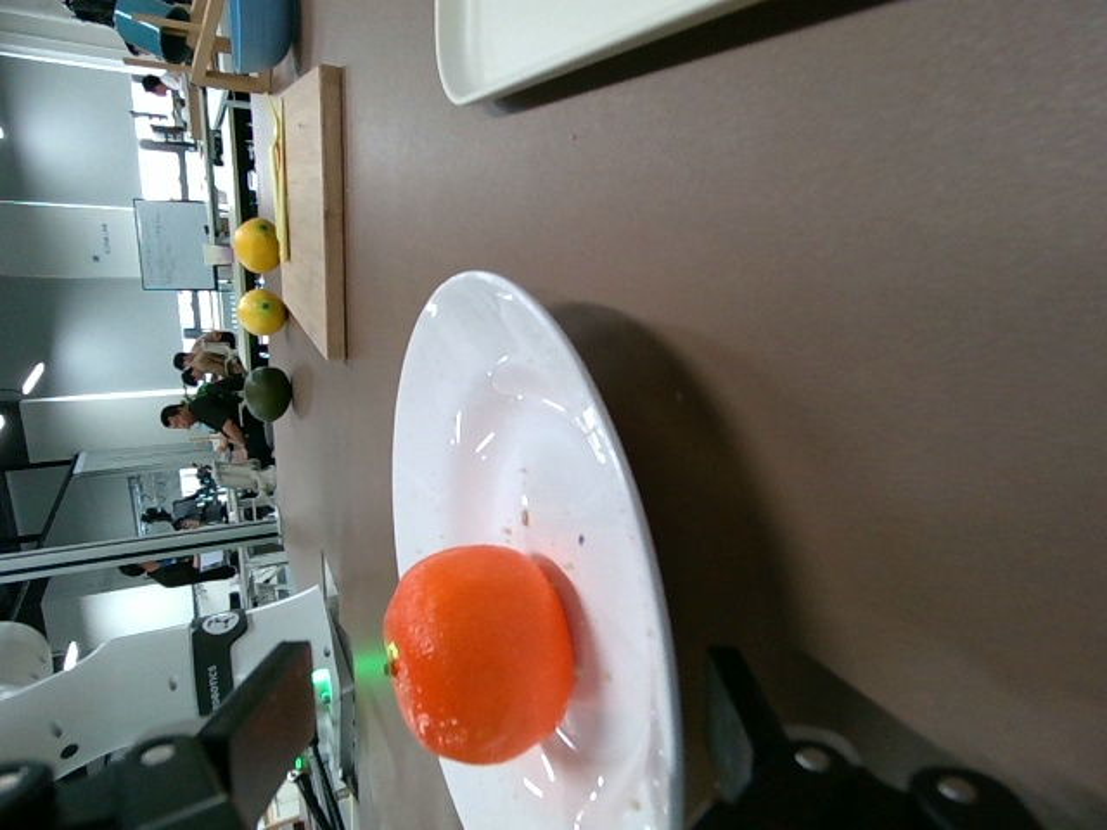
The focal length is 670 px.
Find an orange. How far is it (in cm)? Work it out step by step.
Location: (481, 654)
Opposite edges: (466, 545), (494, 765)
Size in the image = √((494 - 466)² + (765 - 545)²) = 222 px
Real size ≈ 6.9 cm
Depth = focal length · real size / size in the image = 670 · 6.9 / 222 = 20.8 cm
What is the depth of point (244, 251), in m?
0.880
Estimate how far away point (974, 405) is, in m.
0.109
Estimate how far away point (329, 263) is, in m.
0.561
